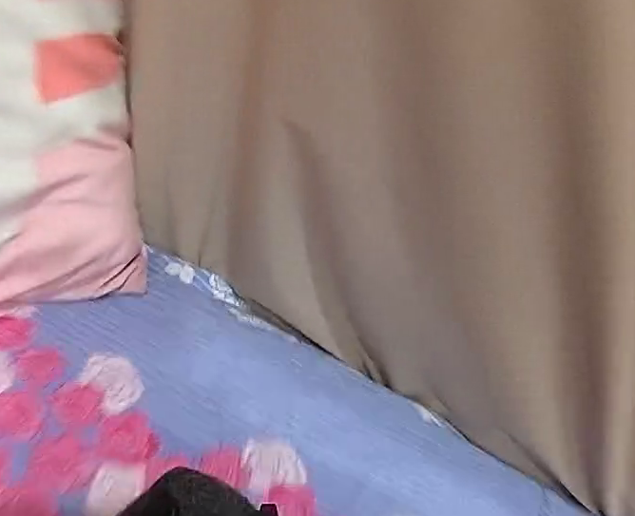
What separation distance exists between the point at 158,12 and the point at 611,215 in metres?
0.26

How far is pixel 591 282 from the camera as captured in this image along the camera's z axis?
27.1 centimetres

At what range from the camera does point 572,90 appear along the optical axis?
23.0 cm

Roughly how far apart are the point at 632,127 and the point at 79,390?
0.30 metres

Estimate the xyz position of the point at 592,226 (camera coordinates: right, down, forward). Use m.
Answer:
(0.129, -0.020, 0.257)

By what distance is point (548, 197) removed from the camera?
0.26m

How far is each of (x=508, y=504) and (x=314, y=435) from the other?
0.13 meters

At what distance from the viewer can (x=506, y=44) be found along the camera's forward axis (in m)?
0.23

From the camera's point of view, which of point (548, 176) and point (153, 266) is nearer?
point (548, 176)

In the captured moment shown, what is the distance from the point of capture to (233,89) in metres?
0.32

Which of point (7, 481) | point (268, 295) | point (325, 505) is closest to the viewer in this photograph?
point (7, 481)

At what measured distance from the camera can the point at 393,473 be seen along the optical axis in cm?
32.5

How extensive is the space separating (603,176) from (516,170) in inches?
1.62

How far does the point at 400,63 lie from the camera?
0.871 feet

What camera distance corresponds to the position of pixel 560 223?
26.5 centimetres

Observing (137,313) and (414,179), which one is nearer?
(414,179)

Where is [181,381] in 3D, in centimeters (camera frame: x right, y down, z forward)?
(-7.8, 7.0, 32.7)

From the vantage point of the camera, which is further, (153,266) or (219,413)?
(153,266)

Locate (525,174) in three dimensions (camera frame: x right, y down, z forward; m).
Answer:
(0.096, -0.042, 0.262)

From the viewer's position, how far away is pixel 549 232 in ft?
0.89

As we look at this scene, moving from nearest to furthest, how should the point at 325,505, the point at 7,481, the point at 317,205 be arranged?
the point at 7,481
the point at 325,505
the point at 317,205

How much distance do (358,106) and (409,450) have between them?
0.20 m

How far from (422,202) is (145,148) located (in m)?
0.18
